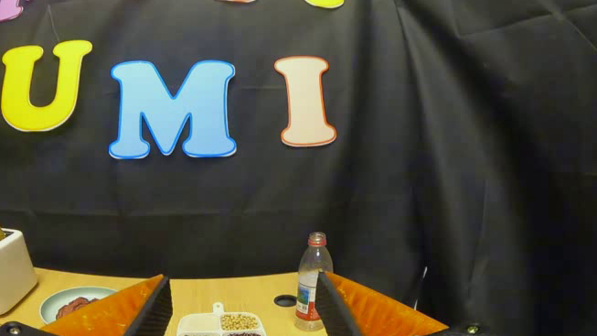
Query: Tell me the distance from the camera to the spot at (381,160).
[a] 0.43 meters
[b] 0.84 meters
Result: [b]
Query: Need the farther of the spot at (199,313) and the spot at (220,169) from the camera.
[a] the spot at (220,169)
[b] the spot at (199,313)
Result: [a]
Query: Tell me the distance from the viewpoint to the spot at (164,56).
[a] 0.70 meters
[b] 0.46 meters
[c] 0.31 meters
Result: [a]
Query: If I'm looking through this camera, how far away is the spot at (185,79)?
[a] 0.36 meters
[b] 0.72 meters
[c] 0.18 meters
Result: [b]
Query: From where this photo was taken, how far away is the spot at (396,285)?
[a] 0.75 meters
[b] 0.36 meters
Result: [a]
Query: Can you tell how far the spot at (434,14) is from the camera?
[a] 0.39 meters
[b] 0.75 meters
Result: [b]
